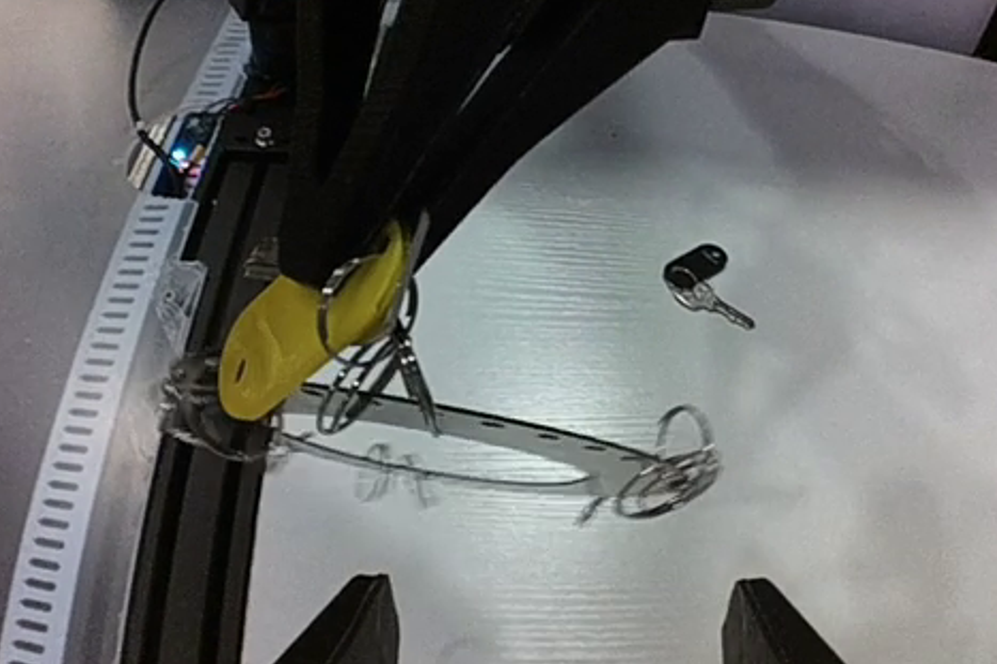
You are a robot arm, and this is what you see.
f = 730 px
- Tapping the yellow tag located at (274, 349) on its right side as the camera sees it: will that move the yellow tag located at (274, 349) away from the silver key located at (701, 299)?
- Yes.
- Starting at the silver key located at (701, 299) in the picture, which direction, right or left, leads horizontally to the yellow tag located at (274, 349)?
- Left.
- Suppose a cable pulls the yellow tag located at (274, 349) and the silver key located at (701, 299) toward the lens at the same speed. Does the yellow tag located at (274, 349) arrive first?
- Yes.
